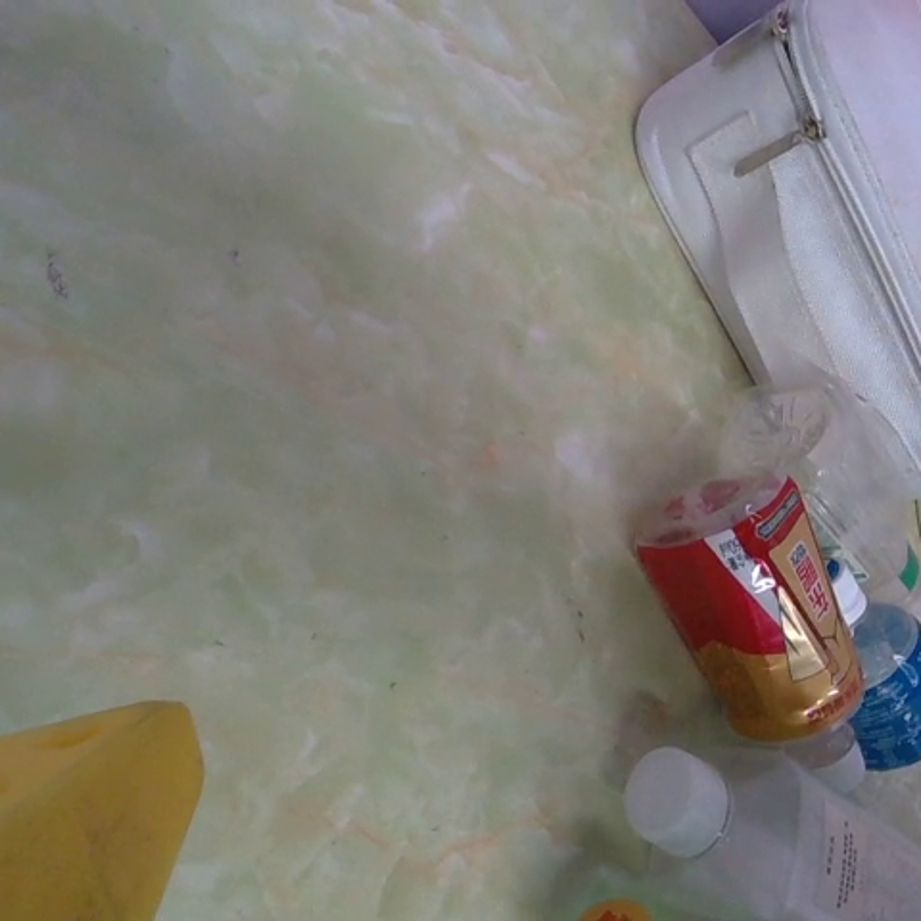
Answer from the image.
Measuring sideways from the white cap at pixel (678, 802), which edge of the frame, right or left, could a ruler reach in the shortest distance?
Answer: Right.
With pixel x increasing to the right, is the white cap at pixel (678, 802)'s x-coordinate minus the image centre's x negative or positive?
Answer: Positive.
